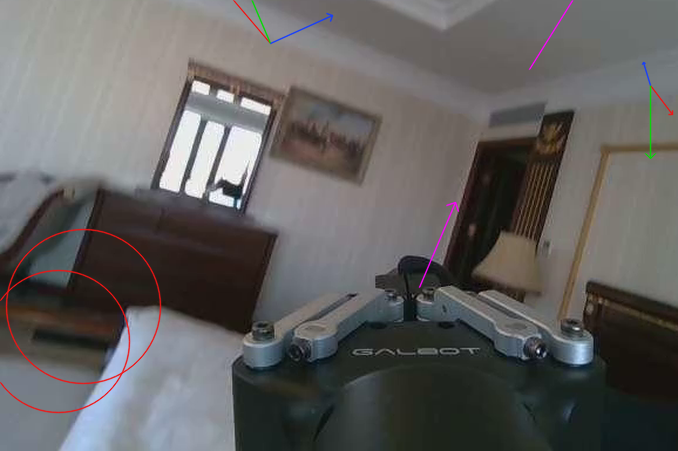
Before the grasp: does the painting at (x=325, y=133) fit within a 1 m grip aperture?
Yes

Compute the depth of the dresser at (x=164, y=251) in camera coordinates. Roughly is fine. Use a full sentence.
The dresser at (x=164, y=251) has a depth from the camera of 3.0 m.

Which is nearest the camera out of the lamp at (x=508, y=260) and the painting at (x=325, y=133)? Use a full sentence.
The lamp at (x=508, y=260) and the painting at (x=325, y=133) differ in depth, and the closer of them is the lamp.

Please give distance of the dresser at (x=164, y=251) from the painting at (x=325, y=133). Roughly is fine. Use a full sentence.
Measured point to point, the dresser at (x=164, y=251) and the painting at (x=325, y=133) are 1.5 m apart.

